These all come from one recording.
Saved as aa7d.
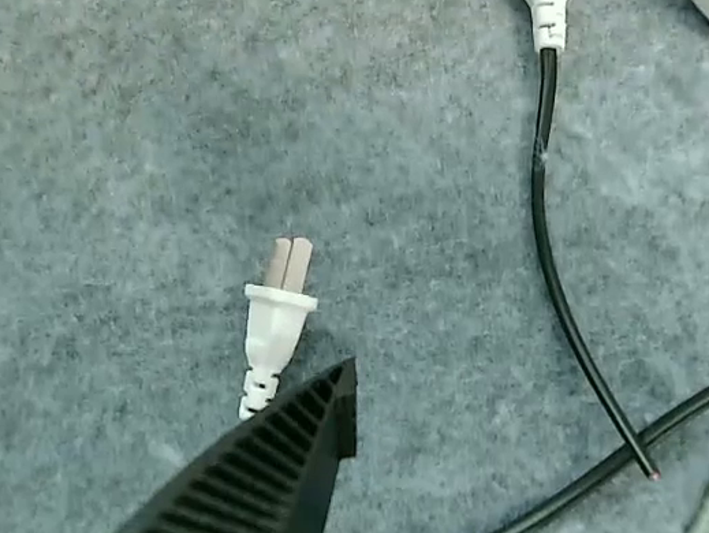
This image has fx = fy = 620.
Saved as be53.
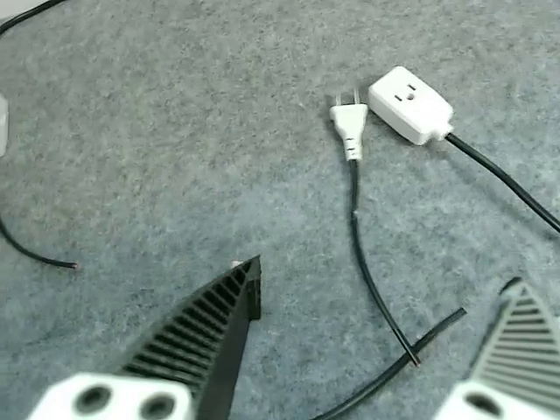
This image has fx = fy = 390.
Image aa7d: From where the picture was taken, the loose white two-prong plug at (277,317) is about 169 millimeters away.
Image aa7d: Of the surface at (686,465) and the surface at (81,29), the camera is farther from the surface at (81,29).
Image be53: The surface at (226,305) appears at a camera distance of 105 millimeters.
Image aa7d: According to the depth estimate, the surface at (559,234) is 181 millimeters from the camera.
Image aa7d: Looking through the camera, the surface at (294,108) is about 203 millimeters away.
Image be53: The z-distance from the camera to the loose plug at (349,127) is 261 millimeters.
